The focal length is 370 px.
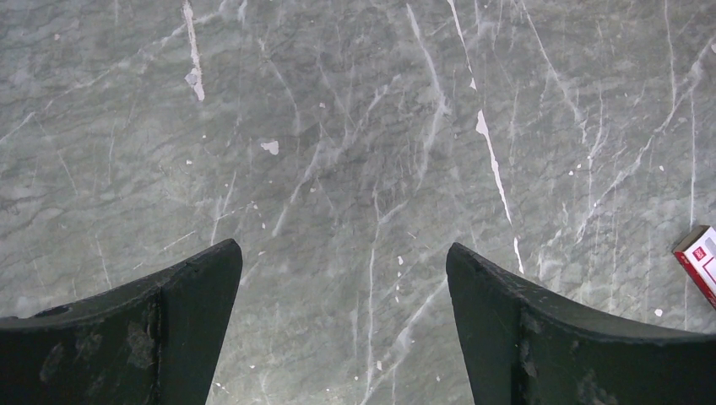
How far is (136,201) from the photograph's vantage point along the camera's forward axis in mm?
270

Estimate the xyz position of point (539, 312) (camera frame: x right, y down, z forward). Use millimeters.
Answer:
(40, 23, 79)

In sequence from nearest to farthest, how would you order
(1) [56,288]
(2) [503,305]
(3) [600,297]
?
(2) [503,305]
(1) [56,288]
(3) [600,297]

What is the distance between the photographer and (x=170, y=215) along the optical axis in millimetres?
272

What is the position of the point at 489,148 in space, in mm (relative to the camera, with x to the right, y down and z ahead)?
(113, -48, 312)

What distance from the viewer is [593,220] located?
31.9 cm

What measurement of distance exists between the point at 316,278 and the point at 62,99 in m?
0.232

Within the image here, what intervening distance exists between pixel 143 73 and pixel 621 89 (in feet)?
1.365

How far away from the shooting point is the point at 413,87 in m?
0.308

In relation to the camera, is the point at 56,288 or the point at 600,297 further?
the point at 600,297

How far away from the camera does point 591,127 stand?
1.077 feet

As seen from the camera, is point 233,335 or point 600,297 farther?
point 600,297

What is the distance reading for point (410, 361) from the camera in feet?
0.937

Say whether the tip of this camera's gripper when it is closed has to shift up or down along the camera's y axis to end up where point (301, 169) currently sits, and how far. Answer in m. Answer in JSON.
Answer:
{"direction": "up", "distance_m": 0.046}

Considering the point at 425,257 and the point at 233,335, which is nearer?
the point at 233,335

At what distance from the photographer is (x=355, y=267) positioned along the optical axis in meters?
0.287

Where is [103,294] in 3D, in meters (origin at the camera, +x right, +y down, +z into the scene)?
(-0.062, 0.022, 0.088)

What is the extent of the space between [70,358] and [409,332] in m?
0.255

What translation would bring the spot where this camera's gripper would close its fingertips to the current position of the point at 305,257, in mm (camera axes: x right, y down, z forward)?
(-34, 24, 133)

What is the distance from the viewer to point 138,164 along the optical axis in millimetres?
272

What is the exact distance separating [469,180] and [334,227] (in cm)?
12.0

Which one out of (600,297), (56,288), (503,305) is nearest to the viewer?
(503,305)

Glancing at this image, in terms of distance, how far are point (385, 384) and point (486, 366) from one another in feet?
0.661

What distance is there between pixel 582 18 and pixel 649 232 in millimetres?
208

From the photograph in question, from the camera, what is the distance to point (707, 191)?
33.8 cm

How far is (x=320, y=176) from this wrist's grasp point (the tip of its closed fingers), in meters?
0.148

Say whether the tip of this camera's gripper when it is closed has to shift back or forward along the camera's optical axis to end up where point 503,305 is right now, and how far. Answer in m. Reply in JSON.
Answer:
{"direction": "back", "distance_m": 0.058}
